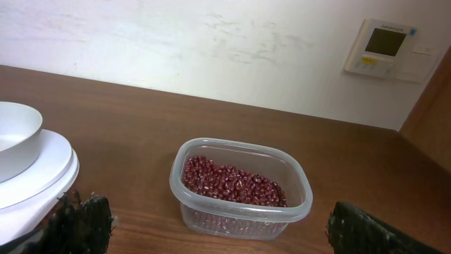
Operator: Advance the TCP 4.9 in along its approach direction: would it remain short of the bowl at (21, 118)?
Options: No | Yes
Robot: Yes
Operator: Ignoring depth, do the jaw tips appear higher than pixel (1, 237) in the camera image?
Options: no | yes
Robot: yes
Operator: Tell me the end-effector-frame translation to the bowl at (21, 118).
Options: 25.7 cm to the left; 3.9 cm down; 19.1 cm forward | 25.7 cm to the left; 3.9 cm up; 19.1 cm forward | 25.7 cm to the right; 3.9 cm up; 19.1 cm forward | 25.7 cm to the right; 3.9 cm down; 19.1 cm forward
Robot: 25.7 cm to the left; 3.9 cm down; 19.1 cm forward
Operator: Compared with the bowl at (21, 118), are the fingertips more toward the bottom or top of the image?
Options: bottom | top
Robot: bottom
